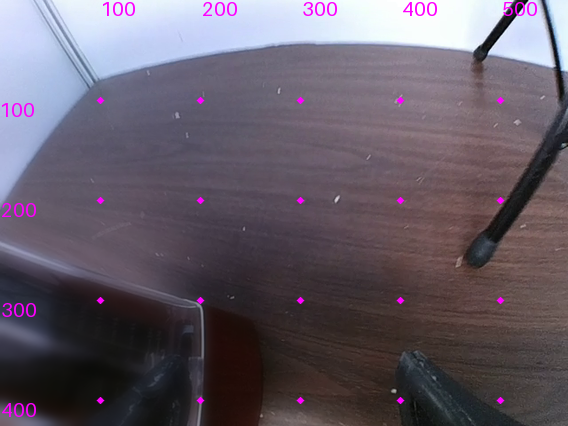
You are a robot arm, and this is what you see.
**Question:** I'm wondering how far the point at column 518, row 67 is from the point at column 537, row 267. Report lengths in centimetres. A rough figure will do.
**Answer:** 31cm

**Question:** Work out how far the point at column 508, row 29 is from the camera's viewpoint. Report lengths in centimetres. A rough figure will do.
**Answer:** 29cm

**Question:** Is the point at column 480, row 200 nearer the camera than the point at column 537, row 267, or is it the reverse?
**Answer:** The point at column 537, row 267

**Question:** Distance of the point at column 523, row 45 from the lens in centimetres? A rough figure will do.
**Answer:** 30cm

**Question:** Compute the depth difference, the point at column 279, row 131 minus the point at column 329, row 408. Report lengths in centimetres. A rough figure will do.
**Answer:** 15cm

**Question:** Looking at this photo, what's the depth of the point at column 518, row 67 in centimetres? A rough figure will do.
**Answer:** 31cm

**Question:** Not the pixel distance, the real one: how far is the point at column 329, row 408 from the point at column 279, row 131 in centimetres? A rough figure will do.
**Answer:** 25cm

